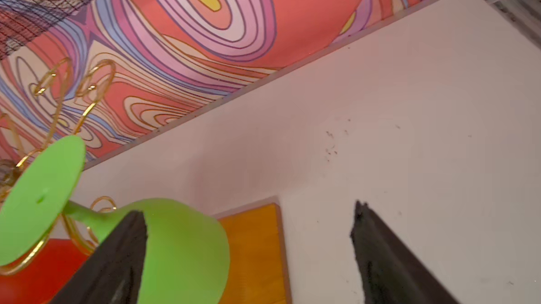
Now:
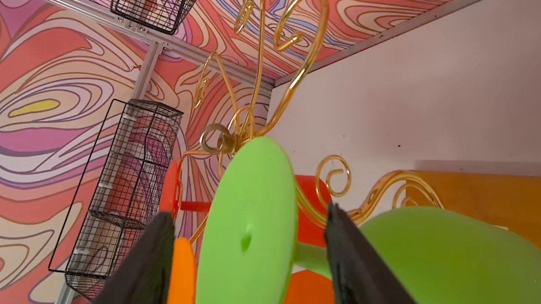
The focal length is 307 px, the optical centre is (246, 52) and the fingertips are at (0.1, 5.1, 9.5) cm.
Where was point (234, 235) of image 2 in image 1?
[32, 197]
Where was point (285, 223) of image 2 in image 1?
[71, 182]
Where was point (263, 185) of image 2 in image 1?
[62, 164]
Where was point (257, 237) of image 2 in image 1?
[50, 195]
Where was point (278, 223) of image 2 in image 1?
[66, 183]
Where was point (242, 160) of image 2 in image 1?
[47, 155]
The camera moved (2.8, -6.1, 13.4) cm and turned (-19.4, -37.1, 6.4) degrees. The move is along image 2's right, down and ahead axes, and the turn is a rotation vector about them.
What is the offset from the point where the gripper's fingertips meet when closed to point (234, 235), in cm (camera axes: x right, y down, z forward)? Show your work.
Same point in image 1: (32, 197)
Lens distortion: small
Corrected for the turn = (32, 197) rotated by (19.4, 37.1, -6.4) degrees = (274, 75)
Parallax in y = 75 - 235 = -160 px
Pixels from centre = 75 - 52 = 23 px
Depth = (focal length · move down - pixels from centre · move ahead) / parallax = (307 · (-6.1) - 23 · 13.4) / (-160) = (-1872.7 - 308.2) / (-160) = -2180.9 / (-160) = 13.6 cm
Right of the camera ≈ -0.5 cm
Down from the camera ≈ 7.6 cm
From the fingertips = (right, down, depth) - fingertips = (-0.5, 7.6, 13.6) - (0.1, 5.1, 9.5) = (-0.6, 2.5, 4.1) cm
If I closed now, would that point be between the fingertips? no
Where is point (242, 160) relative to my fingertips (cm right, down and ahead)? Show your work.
Same point in image 1: (47, 155)
Lens distortion: small
Corrected for the turn = (47, 155) rotated by (19.4, 37.1, -6.4) degrees = (278, 45)
Parallax in y = 45 - 160 = -115 px
Pixels from centre = 45 - 52 = -7 px
Depth = (focal length · move down - pixels from centre · move ahead) / parallax = (307 · (-6.1) - (-7) · 13.4) / (-115) = (-1872.7 - (-93.8)) / (-115) = -1778.9 / (-115) = 15.5 cm
Right of the camera ≈ -0.2 cm
Down from the camera ≈ 5.1 cm
From the fingertips = (right, down, depth) - fingertips = (-0.2, 5.1, 15.5) - (0.1, 5.1, 9.5) = (-0.3, 0.0, 6.0) cm
If I closed now, would that point be between the fingertips? no
